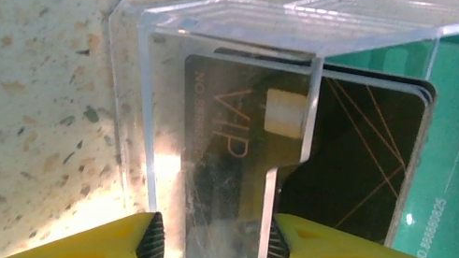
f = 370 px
Pointing the fingers straight at the dark card at pixel (359,154) calls for a shift of 33 mm right and 24 mm up.
The dark card at pixel (359,154) lies at roughly 82 mm from the camera.
